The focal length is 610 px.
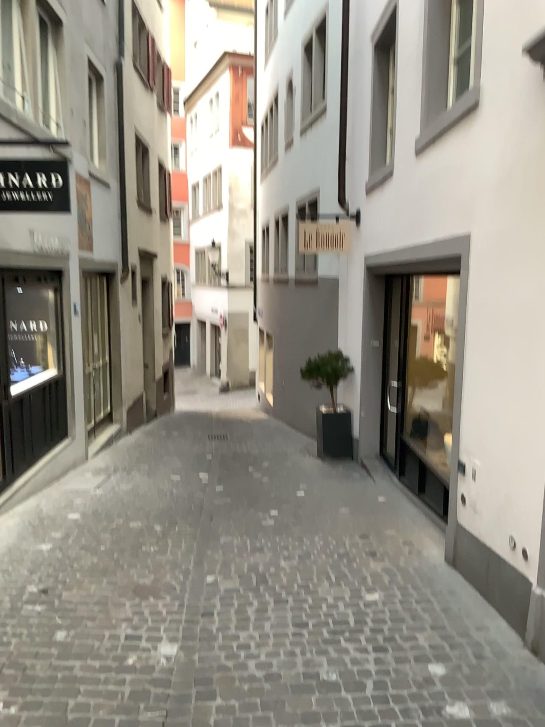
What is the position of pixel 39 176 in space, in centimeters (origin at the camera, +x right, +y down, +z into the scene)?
(-171, -136, 445)

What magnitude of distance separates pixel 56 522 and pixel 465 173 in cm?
406

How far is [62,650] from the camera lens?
119 inches

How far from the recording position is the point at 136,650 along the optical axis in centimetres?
305

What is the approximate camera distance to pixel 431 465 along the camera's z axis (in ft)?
15.6

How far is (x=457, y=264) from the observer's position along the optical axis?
13.4 ft

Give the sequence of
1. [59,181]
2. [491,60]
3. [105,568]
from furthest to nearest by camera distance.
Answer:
[59,181], [105,568], [491,60]

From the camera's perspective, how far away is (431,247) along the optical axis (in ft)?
14.6

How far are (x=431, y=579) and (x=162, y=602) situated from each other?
1.69 metres

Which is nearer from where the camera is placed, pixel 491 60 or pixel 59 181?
pixel 491 60

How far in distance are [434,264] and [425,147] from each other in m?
0.90

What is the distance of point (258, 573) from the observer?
404 cm

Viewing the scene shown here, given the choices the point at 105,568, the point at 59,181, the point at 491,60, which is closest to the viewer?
the point at 491,60

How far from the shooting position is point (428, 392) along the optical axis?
474 centimetres

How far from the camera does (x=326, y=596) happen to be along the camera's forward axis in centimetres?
366

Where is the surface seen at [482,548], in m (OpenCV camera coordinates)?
(1.24, 1.11, 3.62)

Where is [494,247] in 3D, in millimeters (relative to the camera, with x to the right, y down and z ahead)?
(1247, -647, 3438)

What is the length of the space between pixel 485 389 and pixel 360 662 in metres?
1.70

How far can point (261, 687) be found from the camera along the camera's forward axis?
2738 mm

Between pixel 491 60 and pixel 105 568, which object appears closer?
pixel 491 60

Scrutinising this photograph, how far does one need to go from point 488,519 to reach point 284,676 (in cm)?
153

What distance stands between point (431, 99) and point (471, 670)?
3.80 m
